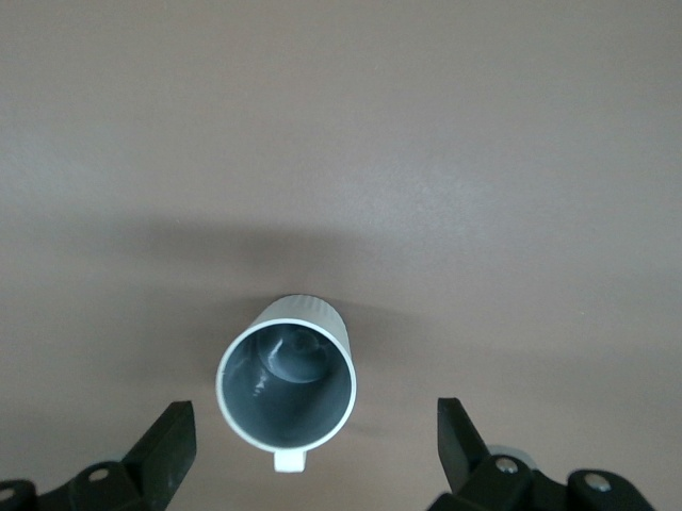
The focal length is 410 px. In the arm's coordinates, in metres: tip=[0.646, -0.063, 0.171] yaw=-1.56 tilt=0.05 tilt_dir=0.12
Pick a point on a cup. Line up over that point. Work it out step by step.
Cup: pixel (285, 380)
Spot straight below the gripper: (329, 318)
Offset right in the picture ~ -0.037 m
Offset up in the picture ~ -0.050 m
Picture right, in the arm's axes = (cos(yaw), sin(yaw)) = (cos(-1.56), sin(-1.56)) = (0.011, -1.000)
Picture up, in the arm's axes = (-sin(yaw), cos(yaw)) = (1.000, 0.011)
Move = offset right * picture right + offset up * picture up = -0.037 * (0.011, -1.000) + (-0.050) * (1.000, 0.011) = (-0.050, 0.036) m
Goal = tip + move = (0.646, -0.063) + (-0.050, 0.036) = (0.596, -0.027) m
Length of the move = sqrt((-0.050)**2 + 0.036**2) = 0.062 m
Already lined up (within 0.02 m)? 0.062 >= 0.02, so no
